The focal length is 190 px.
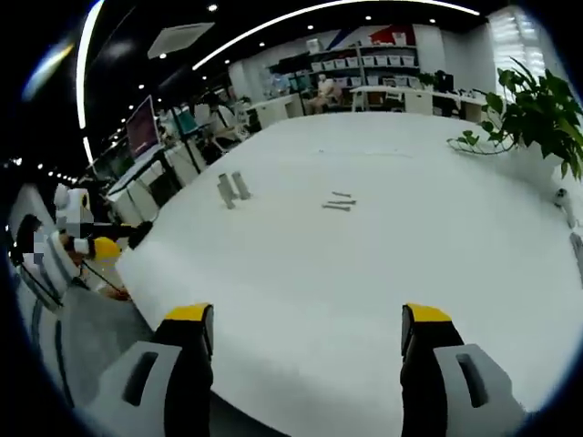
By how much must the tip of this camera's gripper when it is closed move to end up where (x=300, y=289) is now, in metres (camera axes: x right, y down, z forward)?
(-0.005, 0.022, 0.104)

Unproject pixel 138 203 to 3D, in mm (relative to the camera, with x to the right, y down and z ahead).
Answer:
(-1649, -191, 1437)

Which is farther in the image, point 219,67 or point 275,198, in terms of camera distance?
point 219,67

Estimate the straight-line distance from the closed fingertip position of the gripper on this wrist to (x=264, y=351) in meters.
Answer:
0.105

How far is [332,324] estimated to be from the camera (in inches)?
7.32

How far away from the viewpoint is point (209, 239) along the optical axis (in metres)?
0.346

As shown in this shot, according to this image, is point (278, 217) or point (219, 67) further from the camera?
point (219, 67)

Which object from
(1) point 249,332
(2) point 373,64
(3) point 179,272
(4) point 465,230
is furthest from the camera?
(2) point 373,64

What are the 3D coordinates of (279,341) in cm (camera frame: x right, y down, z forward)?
(-2.4, 13.1, 18.2)

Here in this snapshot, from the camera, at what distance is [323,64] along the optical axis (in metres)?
3.664

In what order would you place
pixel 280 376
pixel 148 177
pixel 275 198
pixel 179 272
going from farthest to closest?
pixel 148 177, pixel 275 198, pixel 179 272, pixel 280 376

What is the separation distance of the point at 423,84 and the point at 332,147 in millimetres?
2939

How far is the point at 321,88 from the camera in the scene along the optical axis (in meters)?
3.441

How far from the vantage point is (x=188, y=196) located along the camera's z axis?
0.549 metres

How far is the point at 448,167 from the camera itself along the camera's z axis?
35.0 cm

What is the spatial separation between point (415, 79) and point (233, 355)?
5269 millimetres

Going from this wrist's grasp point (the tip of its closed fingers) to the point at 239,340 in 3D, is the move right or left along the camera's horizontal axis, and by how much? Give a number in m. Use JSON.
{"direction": "left", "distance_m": 0.077}

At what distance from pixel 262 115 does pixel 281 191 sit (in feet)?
10.875

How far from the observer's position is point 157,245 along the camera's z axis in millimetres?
383

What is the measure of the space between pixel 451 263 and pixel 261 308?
0.829 ft

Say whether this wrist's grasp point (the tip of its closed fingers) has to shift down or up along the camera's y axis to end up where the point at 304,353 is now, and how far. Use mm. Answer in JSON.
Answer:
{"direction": "down", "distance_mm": 74}

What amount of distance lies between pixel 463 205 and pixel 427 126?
549 millimetres

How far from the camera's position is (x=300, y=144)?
634mm

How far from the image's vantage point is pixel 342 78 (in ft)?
12.415

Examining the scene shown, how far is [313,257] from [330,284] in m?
0.050

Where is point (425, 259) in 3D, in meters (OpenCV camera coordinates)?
(0.163, 0.048, 0.212)
